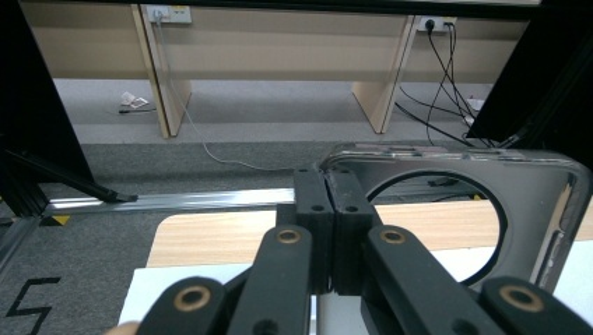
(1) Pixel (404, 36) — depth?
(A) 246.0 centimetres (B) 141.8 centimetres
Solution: B
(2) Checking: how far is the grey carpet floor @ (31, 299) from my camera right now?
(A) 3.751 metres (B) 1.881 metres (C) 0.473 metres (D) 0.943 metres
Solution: D
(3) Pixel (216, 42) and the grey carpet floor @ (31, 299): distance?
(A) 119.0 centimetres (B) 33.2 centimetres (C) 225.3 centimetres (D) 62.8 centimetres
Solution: A
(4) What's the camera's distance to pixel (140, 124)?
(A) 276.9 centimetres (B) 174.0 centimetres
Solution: B
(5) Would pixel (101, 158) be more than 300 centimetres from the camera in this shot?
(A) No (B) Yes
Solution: A
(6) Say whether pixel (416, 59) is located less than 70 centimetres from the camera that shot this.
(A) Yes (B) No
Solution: B
